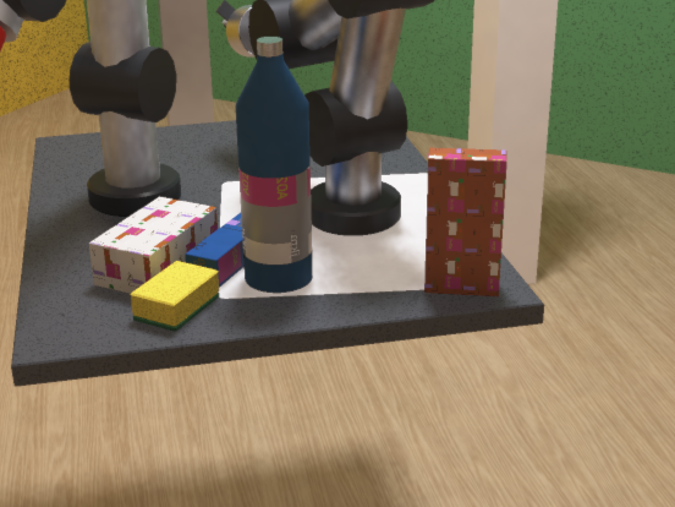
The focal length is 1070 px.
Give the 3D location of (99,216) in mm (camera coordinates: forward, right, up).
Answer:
(1560, -350, 55)

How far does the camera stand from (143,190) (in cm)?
155.5

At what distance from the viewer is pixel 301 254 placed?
1331mm

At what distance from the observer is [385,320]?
127.8 centimetres

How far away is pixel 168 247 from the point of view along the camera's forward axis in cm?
133.8

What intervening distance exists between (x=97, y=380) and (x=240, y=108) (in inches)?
56.09

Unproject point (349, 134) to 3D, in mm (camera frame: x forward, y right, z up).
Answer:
(1424, 15, 159)

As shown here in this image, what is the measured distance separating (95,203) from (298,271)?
1.297 ft

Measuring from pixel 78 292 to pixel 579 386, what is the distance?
1.46 meters

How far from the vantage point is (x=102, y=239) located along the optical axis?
1344 millimetres

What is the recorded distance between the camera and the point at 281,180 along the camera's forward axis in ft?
4.18

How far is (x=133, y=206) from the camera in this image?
5.072 ft

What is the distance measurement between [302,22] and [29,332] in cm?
55.0

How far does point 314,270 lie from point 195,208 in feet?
0.60

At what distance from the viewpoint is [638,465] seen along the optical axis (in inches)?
87.49

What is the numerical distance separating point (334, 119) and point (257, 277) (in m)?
0.24

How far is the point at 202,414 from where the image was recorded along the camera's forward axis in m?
2.39

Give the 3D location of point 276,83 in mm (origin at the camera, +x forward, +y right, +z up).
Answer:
(1240, -70, 197)
